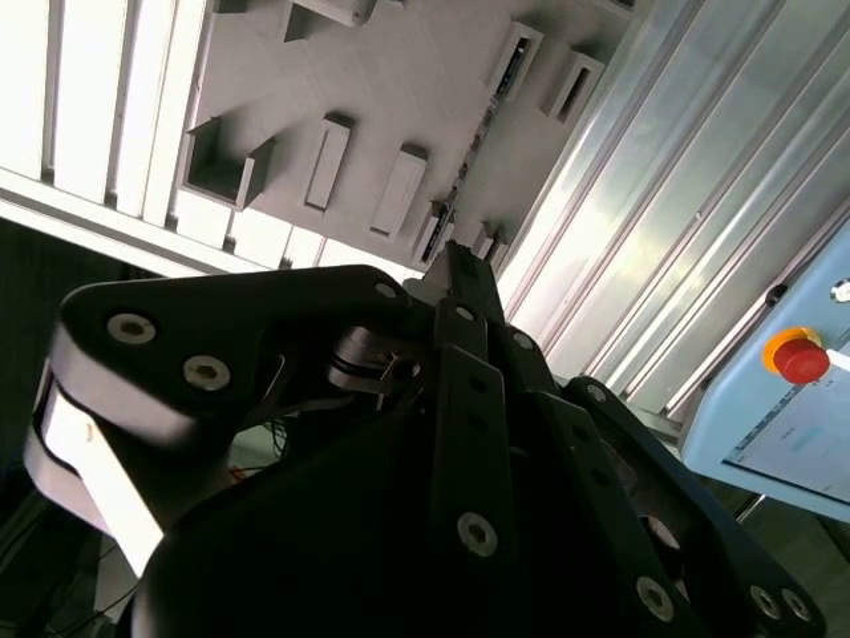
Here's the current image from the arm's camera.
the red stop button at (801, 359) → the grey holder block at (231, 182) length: 37 centimeters.
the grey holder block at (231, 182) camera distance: 31 centimeters.
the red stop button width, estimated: 3 centimeters.
